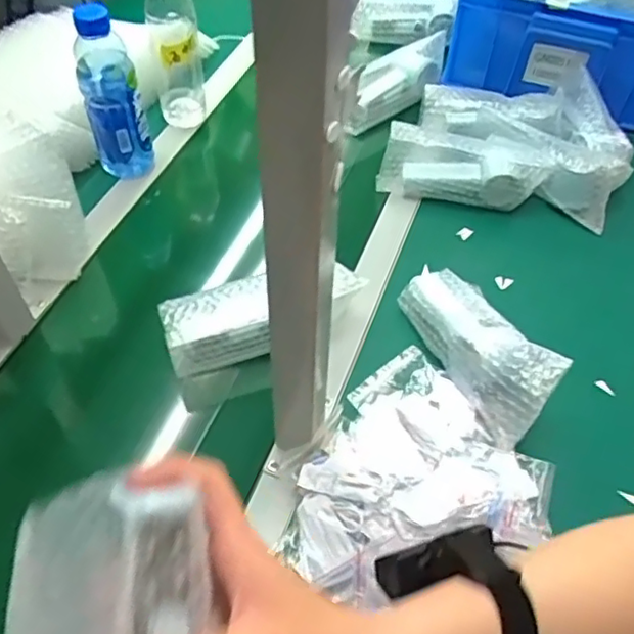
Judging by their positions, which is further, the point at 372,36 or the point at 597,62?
the point at 372,36

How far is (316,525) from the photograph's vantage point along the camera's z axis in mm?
539

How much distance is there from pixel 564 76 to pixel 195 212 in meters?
0.615

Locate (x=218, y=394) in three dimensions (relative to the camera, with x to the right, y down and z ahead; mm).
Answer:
(-109, 86, 697)

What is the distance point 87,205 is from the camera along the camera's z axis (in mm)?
876

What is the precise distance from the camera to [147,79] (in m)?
0.899

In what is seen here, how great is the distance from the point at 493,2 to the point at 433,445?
63.2 centimetres

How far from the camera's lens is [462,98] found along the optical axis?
2.865 ft

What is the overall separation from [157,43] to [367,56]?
410 mm

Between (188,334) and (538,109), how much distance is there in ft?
1.858

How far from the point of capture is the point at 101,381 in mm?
848

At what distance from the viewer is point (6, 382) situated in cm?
75.2

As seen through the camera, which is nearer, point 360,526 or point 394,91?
point 360,526

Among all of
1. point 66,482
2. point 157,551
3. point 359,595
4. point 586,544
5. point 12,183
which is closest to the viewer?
point 157,551

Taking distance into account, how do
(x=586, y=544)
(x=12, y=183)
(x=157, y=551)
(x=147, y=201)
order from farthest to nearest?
(x=147, y=201)
(x=12, y=183)
(x=586, y=544)
(x=157, y=551)

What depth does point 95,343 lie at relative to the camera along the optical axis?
84.3 cm

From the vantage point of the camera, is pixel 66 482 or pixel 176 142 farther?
pixel 176 142

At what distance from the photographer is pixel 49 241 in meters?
0.680

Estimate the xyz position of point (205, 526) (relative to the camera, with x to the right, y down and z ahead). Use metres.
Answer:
(-0.046, 0.085, 0.257)

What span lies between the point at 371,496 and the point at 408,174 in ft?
1.452

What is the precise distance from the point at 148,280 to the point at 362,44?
0.547 metres

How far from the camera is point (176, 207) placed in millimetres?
1025

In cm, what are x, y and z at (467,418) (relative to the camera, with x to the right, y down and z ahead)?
(14.5, 9.8, 60.6)
